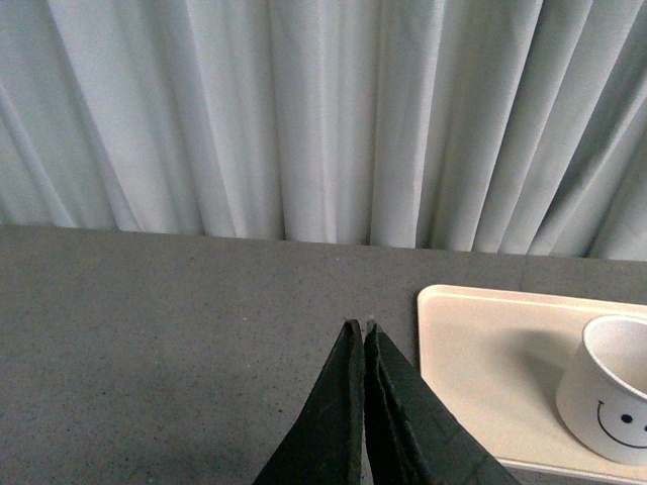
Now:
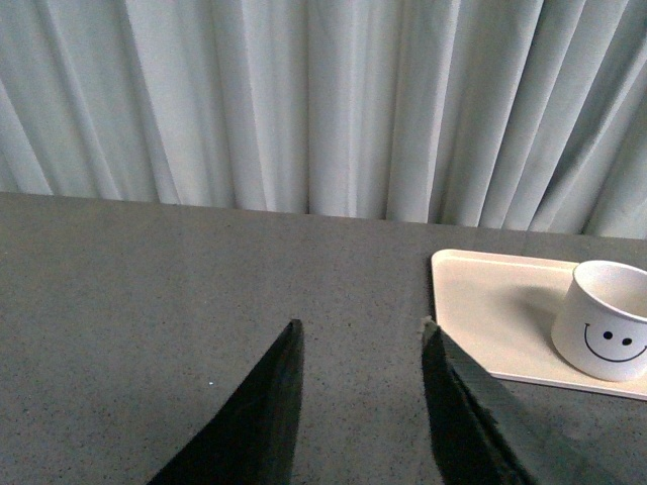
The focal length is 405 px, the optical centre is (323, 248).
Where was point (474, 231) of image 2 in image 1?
[467, 257]
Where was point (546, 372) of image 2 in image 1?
[549, 450]
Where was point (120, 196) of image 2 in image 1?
[74, 223]
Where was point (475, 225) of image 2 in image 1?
[468, 250]
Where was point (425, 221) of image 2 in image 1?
[412, 246]
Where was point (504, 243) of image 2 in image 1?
[501, 270]
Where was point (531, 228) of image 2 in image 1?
[530, 252]
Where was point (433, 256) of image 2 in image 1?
[419, 293]
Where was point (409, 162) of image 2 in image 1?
[393, 182]
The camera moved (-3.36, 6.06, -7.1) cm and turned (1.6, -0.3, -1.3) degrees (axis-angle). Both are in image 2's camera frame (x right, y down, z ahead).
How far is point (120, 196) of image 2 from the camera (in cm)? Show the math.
Same point in image 1: (74, 223)
Lens distortion: small
Without the rotation = (74, 223) rotated by (-1.6, 0.3, 1.3) degrees = (78, 229)
Parallax in x = 78 − 120 = -42 px
Pixels from centre = 78 − 323 = -245 px
Depth = (focal length × move right − pixels from centre × move ahead) / parallax = (405 × (-3.36) − (-245) × (-7.1)) / (-42) = (-1360.8 − 1739.5) / (-42) = -3100.3 / (-42) = 73.8 cm
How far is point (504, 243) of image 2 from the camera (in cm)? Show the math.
Same point in image 1: (501, 270)
Lens distortion: small
Without the rotation = (501, 270) rotated by (-1.6, 0.3, 1.3) degrees = (503, 286)
Parallax in y = 286 − 243 = 43 px
Pixels from centre = 286 − 248 = 38 px
Depth = (focal length × move down − pixels from centre × move ahead) / parallax = (405 × 6.06 − 38 × (-7.1)) / 43 = (2454.3 − (-269.8)) / 43 = 2724.1 / 43 = 63.4 cm
